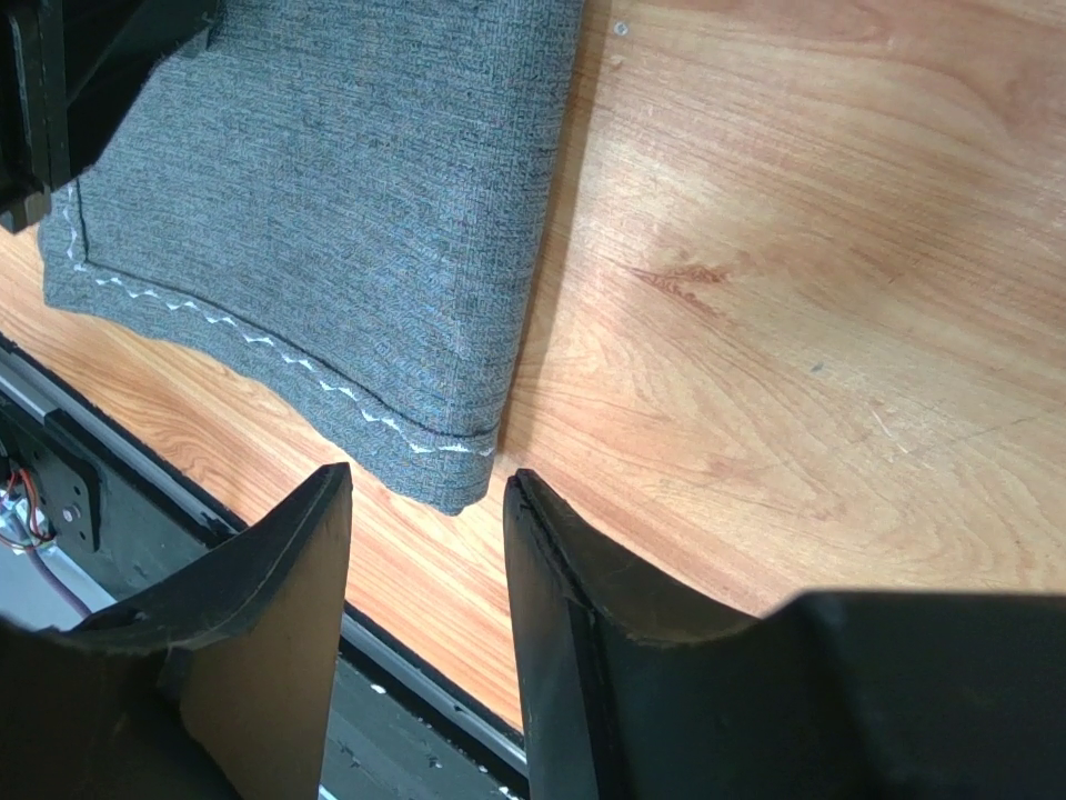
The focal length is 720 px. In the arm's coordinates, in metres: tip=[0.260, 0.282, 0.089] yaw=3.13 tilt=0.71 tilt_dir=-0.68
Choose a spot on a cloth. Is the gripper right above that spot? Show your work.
Cloth: at (299, 223)
Spot straight below the gripper: (572, 359)
Offset right in the picture ≈ -0.093 m
Offset up in the picture ≈ 0.029 m
Picture right, in the arm's axes = (cos(yaw), sin(yaw)) = (cos(3.13), sin(3.13)) = (-1.000, 0.012)
Picture up, in the arm's axes = (-sin(yaw), cos(yaw)) = (-0.012, -1.000)
Move = offset right × picture right + offset up × picture up = -0.093 × (-1.000, 0.012) + 0.029 × (-0.012, -1.000) = (0.093, -0.030) m
New position = tip + move = (0.260, 0.282) + (0.093, -0.030) = (0.353, 0.252) m
Length of the move = √(0.093² + (-0.030)²) = 0.098 m
Lined up (within 0.02 m)? 0.098 ≥ 0.02, so no
